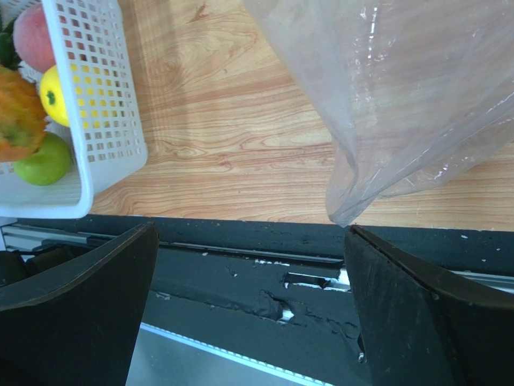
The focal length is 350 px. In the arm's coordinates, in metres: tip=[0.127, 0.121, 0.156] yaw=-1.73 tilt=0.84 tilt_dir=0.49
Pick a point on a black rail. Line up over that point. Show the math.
Black rail: at (297, 249)
Spot straight below the gripper: (359, 174)
Gap right in the image ≈ -0.054 m
Gap up in the image ≈ -0.079 m
Image right, in the arm's axes = (cos(yaw), sin(yaw)) = (cos(-1.73), sin(-1.73)) = (-0.159, -0.987)
Image up, in the arm's axes = (-sin(yaw), cos(yaw)) = (0.987, -0.159)
Move = gap right · image right + gap up · image up = -0.054 · (-0.159, -0.987) + (-0.079) · (0.987, -0.159) = (-0.069, 0.066) m
New position = tip + move = (0.127, 0.121) + (-0.069, 0.066) = (0.058, 0.187) m
Distance to move = √((-0.069)² + 0.066²) = 0.095 m
Lined up before the move (within 0.02 m)? 0.095 ≥ 0.02, so no
